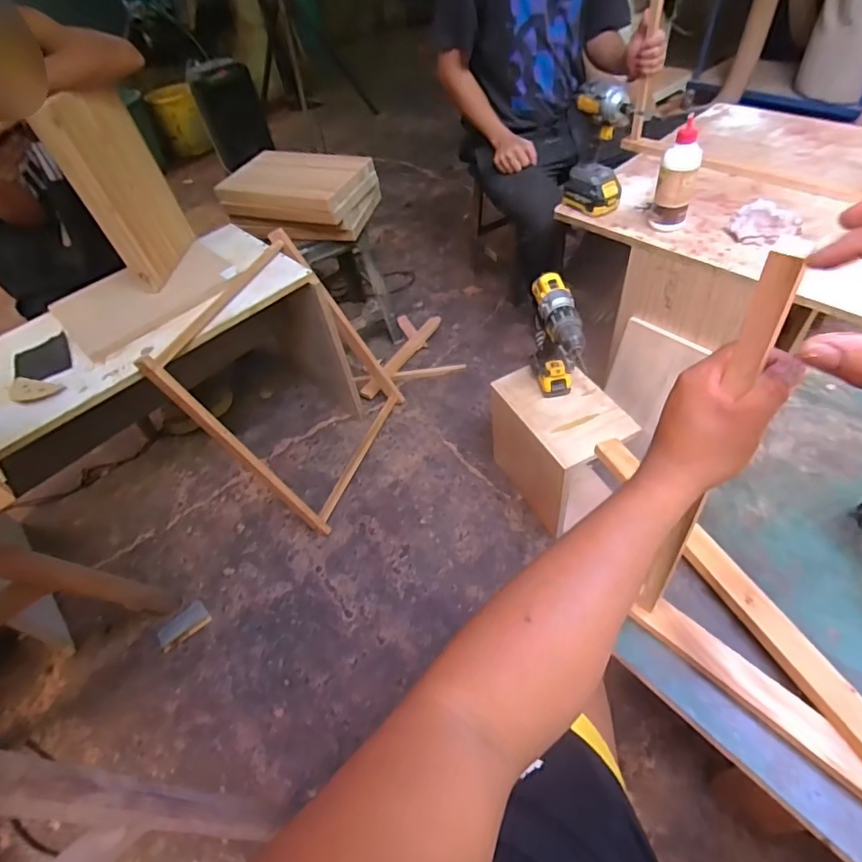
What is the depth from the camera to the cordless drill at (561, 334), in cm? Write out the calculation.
Edge pixels: (556, 272), (559, 396)
Real span parallel to the image plane ≈ 25.2 cm
Apparent span = √((559 - 556)² + (396 - 272)²) = 124 px
Focal length ≈ 510 px
Distance from the camera = focal length · real span / apparent span = 510 · 25.2 / 124 = 103.6 cm
